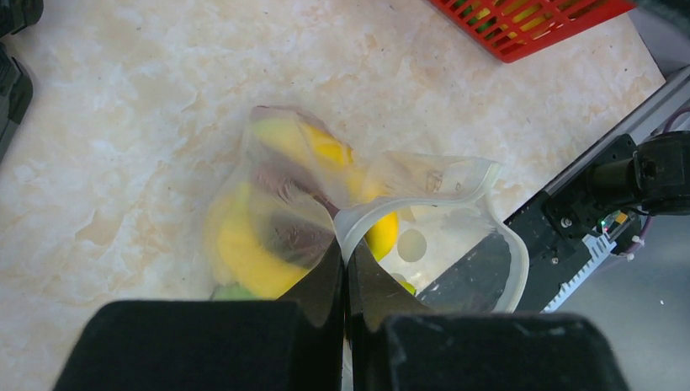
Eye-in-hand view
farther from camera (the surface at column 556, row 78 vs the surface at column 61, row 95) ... surface at column 556, row 78
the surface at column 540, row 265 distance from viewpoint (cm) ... 46.1
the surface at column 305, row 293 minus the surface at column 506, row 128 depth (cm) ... -39.2
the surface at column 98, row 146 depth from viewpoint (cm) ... 34.3
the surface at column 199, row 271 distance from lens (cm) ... 35.6
